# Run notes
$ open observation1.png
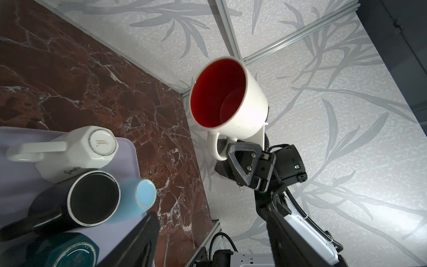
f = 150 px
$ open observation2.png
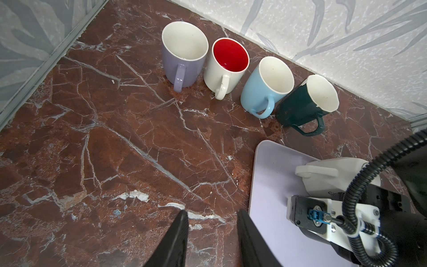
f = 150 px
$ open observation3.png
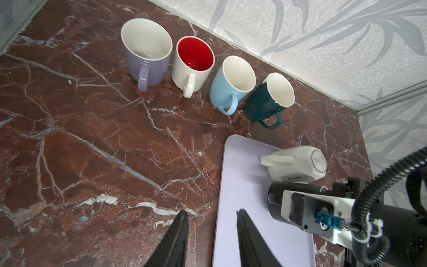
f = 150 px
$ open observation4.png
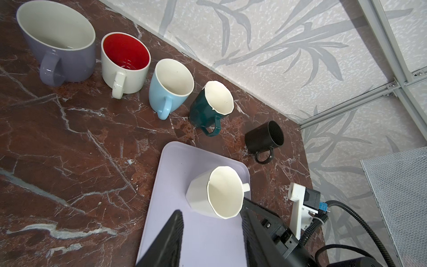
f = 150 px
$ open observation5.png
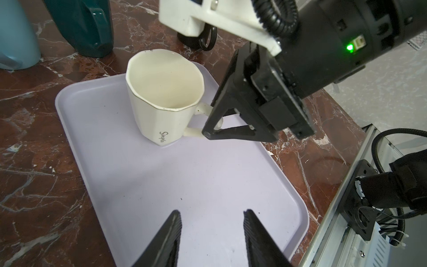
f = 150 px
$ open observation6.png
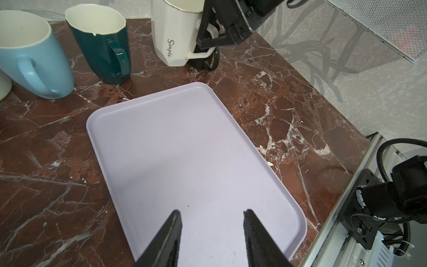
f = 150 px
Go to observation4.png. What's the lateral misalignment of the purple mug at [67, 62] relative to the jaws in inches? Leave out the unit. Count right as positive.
-9.2
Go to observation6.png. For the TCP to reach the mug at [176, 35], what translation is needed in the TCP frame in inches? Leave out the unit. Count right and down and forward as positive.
[-2.3, -4.5, 9.5]
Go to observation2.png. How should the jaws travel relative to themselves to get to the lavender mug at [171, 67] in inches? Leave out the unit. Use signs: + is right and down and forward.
[-3.0, -2.5, 9.8]
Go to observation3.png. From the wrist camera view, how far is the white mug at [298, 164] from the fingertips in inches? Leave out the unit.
11.6
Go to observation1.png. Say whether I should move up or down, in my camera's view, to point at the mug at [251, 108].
up
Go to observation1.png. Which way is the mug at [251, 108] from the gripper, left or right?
right
